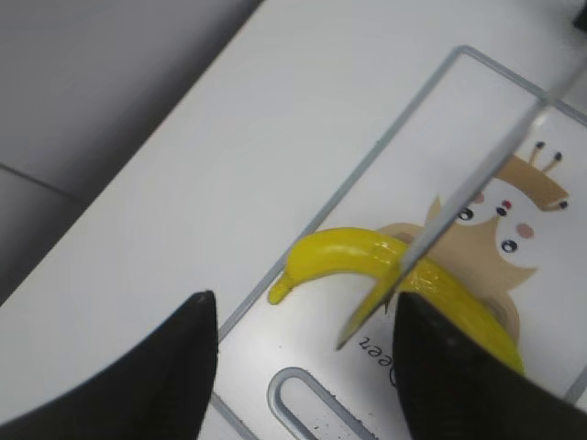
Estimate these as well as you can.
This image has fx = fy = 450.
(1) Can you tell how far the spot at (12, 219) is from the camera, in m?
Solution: 0.387 m.
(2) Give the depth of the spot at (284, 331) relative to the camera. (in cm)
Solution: 36.1 cm.
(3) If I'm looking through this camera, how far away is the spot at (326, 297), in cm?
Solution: 36.2 cm.
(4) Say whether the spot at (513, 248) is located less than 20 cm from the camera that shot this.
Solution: Nope.
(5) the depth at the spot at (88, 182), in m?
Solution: 0.429 m.
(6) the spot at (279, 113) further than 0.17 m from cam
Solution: Yep.
